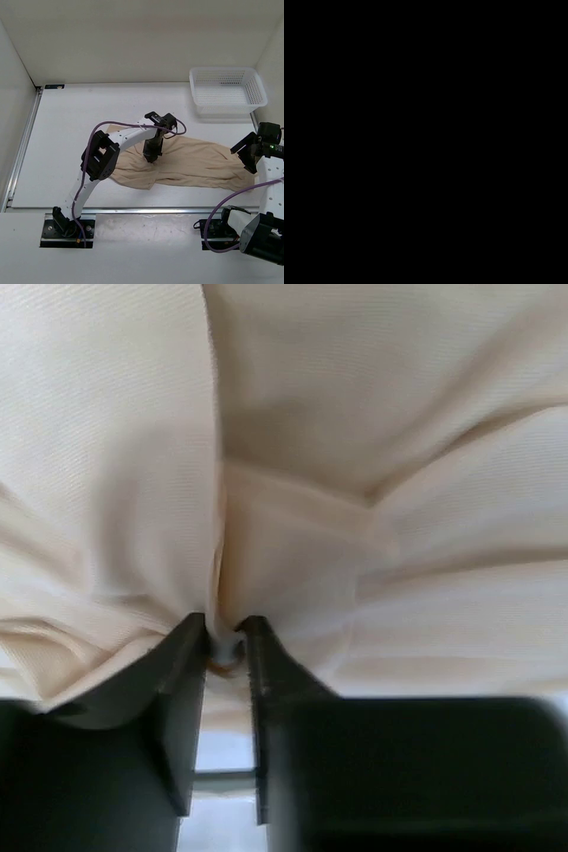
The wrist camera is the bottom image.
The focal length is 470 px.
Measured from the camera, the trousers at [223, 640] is 15.4 cm away.
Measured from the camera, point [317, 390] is 12.1 cm away.
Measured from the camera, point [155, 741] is 6.8 cm away.
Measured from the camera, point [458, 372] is 11.8 cm away.
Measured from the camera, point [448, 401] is 12.3 cm away.
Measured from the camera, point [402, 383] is 12.0 cm away.
